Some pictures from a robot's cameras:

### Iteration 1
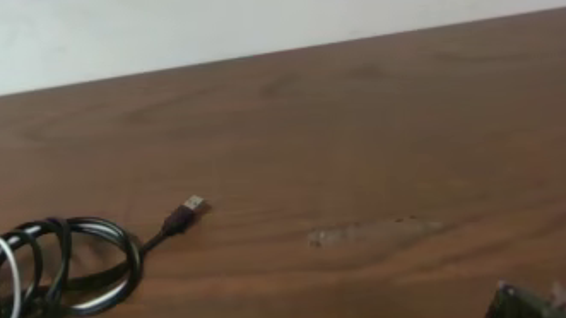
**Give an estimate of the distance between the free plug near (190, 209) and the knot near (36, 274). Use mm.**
113 millimetres

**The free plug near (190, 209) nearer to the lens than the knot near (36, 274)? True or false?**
False


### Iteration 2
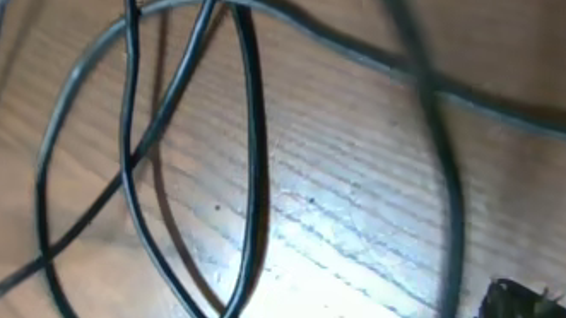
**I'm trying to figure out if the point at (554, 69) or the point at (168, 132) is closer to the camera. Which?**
The point at (554, 69)

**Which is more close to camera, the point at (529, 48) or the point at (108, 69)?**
The point at (529, 48)

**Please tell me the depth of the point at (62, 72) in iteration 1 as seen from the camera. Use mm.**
595 millimetres

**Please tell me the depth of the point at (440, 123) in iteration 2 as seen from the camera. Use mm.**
180 millimetres

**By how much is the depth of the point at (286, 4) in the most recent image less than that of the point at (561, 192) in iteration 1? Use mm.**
180 millimetres

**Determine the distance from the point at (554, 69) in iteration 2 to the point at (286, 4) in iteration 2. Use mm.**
85 millimetres

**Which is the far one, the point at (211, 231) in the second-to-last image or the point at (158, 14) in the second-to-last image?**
The point at (158, 14) in the second-to-last image

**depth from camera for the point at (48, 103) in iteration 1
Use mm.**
568 millimetres

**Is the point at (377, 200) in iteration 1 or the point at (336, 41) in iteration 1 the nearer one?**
The point at (377, 200) in iteration 1

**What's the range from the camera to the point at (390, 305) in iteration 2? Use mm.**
189 millimetres

